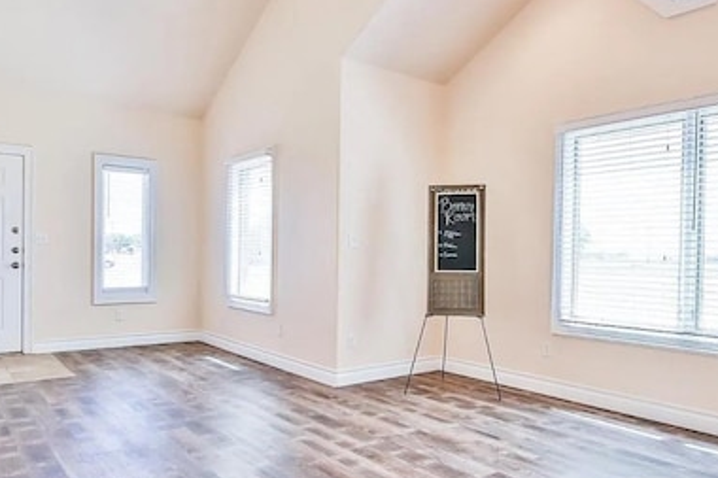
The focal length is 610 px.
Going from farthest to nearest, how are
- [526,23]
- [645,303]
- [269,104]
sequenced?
[269,104], [526,23], [645,303]

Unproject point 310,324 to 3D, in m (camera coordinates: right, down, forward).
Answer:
(-0.43, 0.77, 5.40)

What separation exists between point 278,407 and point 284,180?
7.58ft

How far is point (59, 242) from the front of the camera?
6.64 metres

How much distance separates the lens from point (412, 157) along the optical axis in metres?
5.64

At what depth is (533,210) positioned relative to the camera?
5.00 m

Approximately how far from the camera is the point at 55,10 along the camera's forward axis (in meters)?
5.66

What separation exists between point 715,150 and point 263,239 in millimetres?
4043

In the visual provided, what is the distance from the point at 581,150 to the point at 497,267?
120 cm

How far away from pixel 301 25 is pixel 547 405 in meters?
3.85

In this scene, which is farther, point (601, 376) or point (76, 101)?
point (76, 101)

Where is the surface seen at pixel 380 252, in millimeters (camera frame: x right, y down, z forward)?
(196, 127, 5406)

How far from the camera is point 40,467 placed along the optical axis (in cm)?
314

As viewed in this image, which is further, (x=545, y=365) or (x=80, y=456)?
(x=545, y=365)

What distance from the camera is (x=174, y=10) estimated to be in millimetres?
5891

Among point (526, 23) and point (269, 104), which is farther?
point (269, 104)

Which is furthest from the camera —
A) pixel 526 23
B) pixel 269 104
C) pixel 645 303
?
pixel 269 104

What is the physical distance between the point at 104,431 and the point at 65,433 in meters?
0.23

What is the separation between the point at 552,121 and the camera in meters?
4.86

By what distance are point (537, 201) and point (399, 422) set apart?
2.16 m

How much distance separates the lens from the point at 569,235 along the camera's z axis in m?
4.77

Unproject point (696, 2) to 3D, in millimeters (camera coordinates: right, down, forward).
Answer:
(2189, -1522, 4011)

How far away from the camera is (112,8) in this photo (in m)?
5.74
